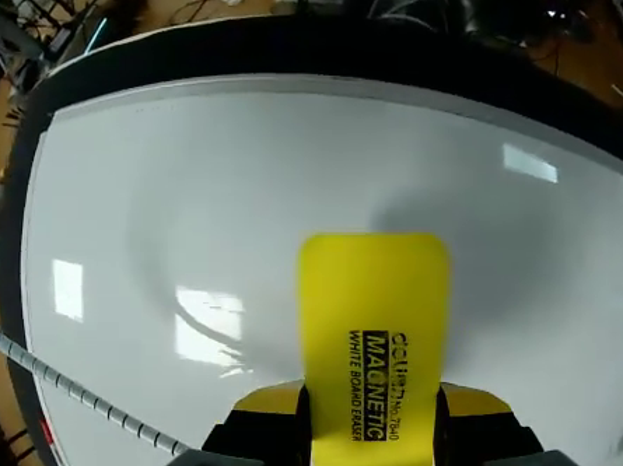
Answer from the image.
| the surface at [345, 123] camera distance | 0.181 m |
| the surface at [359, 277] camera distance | 0.085 m |
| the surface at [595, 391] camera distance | 0.141 m |
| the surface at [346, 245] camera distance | 0.087 m |
